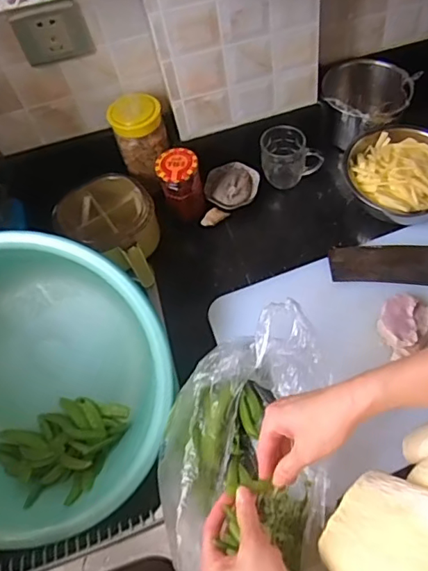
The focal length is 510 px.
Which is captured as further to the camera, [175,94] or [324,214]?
[324,214]

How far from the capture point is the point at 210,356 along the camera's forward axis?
2.079 ft

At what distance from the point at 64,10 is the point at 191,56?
0.18 meters

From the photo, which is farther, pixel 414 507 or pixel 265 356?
pixel 265 356

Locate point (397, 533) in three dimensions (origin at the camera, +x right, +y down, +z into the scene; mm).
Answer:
(155, 201, 457)

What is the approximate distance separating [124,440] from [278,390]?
25.3 cm

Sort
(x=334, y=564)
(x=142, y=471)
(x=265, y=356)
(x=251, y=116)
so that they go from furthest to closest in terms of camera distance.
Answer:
(x=251, y=116) → (x=142, y=471) → (x=265, y=356) → (x=334, y=564)

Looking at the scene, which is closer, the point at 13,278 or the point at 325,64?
the point at 13,278

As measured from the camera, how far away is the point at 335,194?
870mm

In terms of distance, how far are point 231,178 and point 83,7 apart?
0.35 meters

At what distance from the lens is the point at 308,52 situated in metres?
0.74

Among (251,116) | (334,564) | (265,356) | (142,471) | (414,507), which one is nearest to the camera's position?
(414,507)

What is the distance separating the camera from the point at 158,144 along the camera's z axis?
80.5 cm

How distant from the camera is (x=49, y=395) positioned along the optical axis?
833mm

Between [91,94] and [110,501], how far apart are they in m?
0.57

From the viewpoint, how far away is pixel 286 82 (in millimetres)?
781

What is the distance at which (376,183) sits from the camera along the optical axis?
75.8 centimetres

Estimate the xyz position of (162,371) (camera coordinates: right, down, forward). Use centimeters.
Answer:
(-6.1, 10.2, 69.3)

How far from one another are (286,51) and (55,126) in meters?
0.39

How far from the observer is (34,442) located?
81.3 centimetres

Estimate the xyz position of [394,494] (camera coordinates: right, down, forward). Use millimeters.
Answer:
(165, 183, 489)

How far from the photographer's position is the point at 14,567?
71.5cm

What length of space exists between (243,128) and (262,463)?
1.690 feet
